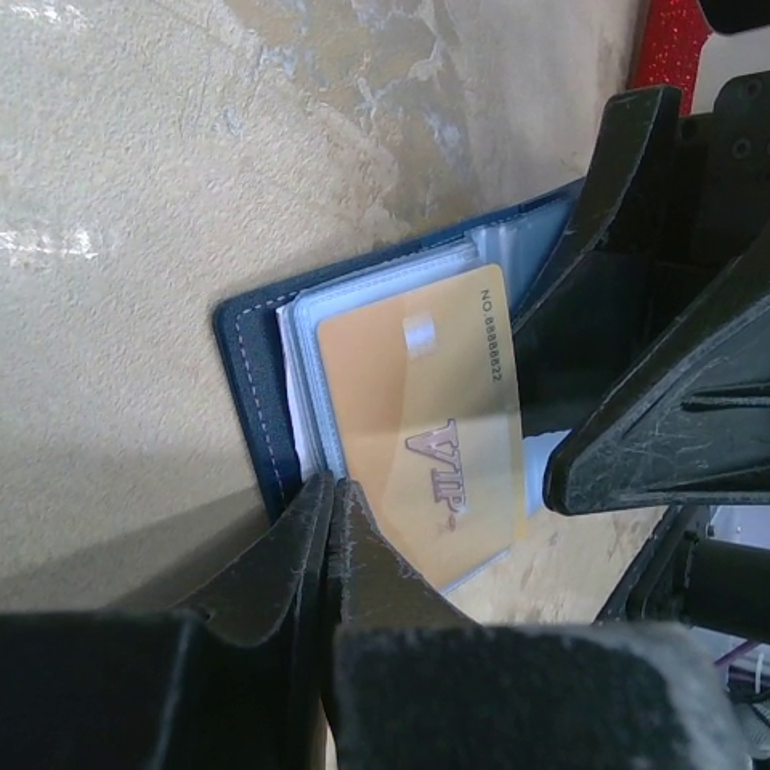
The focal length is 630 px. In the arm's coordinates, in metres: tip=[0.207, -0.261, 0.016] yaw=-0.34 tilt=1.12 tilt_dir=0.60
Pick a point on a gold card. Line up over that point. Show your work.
Gold card: pixel (430, 435)
Spot straight below the gripper: (309, 489)
Gap right in the image ≈ 0.023 m
Gap up in the image ≈ 0.013 m
Image right, in the arm's axes = (cos(yaw), sin(yaw)) = (cos(-0.34), sin(-0.34)) = (0.943, -0.333)
Image up, in the arm's axes = (-sin(yaw), cos(yaw)) = (0.333, 0.943)
Move = gap right × image right + gap up × image up = 0.023 × (0.943, -0.333) + 0.013 × (0.333, 0.943) = (0.026, 0.005) m
Target = tip + move = (0.207, -0.261) + (0.026, 0.005) = (0.233, -0.256) m
Length of the move = √(0.026² + 0.005²) = 0.026 m
Lined up to begin with (within 0.02 m)? 0.026 ≥ 0.02, so no
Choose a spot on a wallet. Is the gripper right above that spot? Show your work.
Wallet: pixel (247, 377)
Spot straight below the gripper: (309, 489)
Gap right in the image ≈ -0.023 m
Gap up in the image ≈ 0.027 m
Image right, in the arm's axes = (cos(yaw), sin(yaw)) = (cos(-0.34), sin(-0.34)) = (0.943, -0.333)
Image up, in the arm's axes = (-sin(yaw), cos(yaw)) = (0.333, 0.943)
Move = gap right × image right + gap up × image up = -0.023 × (0.943, -0.333) + 0.027 × (0.333, 0.943) = (-0.013, 0.033) m
Target = tip + move = (0.207, -0.261) + (-0.013, 0.033) = (0.194, -0.228) m
Length of the move = √((-0.013)² + 0.033²) = 0.035 m
Lined up (within 0.02 m)? 0.035 ≥ 0.02, so no
